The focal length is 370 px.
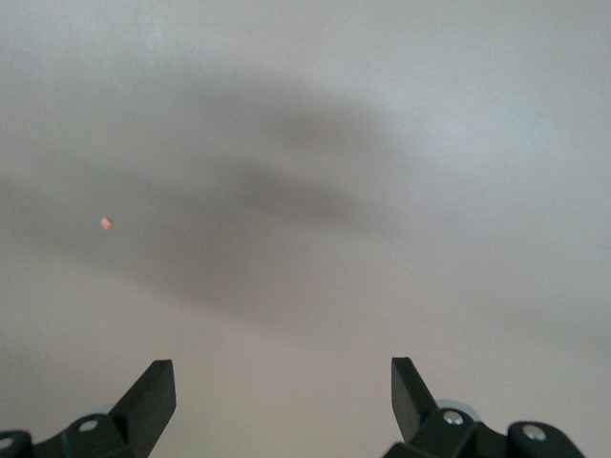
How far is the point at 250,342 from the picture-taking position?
1.499 ft

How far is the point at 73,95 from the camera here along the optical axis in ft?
1.355

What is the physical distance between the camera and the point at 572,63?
0.313 meters

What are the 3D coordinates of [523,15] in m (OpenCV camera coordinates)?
(0.183, -0.183, 0.311)

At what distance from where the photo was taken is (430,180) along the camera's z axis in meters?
0.363

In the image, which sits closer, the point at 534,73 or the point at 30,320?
the point at 534,73

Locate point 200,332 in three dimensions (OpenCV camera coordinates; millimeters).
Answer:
(-137, 130, 468)

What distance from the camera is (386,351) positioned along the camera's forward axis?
0.425 metres

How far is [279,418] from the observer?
48.1 centimetres

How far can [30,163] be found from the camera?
449 millimetres

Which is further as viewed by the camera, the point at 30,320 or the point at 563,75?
the point at 30,320

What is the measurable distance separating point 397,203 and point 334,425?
295mm

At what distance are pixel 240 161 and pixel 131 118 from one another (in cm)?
13.4

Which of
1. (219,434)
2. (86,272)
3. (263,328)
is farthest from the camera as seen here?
(219,434)

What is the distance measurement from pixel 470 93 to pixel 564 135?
0.301 ft

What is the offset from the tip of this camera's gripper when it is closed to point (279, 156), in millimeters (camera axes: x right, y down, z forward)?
(-19, -137, 222)

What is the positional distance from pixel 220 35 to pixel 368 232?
0.248 metres

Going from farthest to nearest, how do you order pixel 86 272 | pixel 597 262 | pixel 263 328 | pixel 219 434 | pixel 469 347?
pixel 219 434, pixel 86 272, pixel 263 328, pixel 469 347, pixel 597 262

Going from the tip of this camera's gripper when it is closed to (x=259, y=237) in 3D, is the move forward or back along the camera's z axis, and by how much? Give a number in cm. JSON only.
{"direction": "forward", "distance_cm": 25.2}

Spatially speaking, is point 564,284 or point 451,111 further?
point 564,284

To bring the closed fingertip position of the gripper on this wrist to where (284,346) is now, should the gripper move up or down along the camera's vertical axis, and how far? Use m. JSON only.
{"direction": "down", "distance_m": 0.082}

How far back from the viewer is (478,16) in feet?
1.041

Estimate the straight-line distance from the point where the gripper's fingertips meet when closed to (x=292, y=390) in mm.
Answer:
334

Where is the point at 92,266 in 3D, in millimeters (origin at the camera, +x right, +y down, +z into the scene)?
(-278, 47, 473)

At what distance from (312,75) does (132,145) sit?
218mm

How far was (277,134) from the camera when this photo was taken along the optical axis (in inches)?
14.96

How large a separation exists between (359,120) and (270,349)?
0.288 m
